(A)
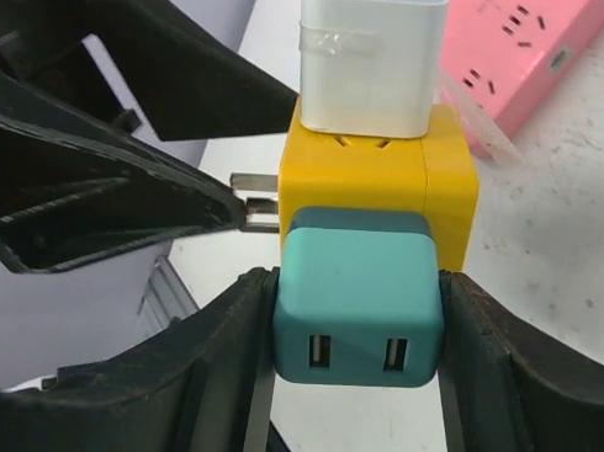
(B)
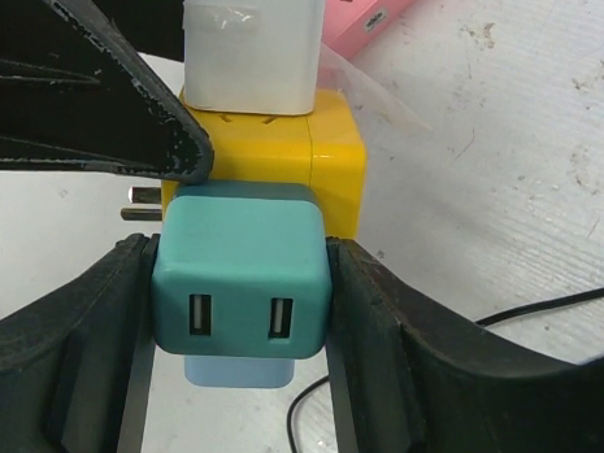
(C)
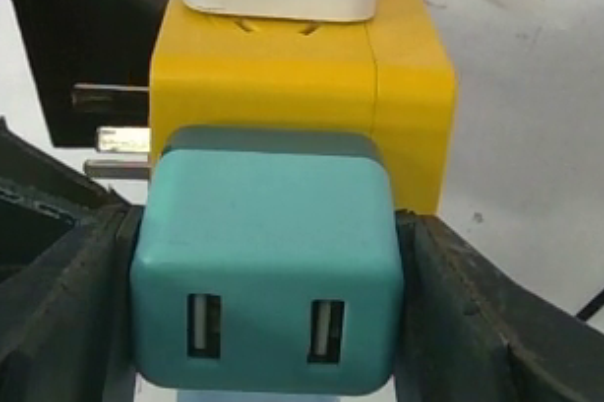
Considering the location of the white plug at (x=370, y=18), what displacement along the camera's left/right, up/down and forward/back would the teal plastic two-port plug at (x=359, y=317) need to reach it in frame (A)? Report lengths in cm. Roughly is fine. right 0, up 8, forward 3
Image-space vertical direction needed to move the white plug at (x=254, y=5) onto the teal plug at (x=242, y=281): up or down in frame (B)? down
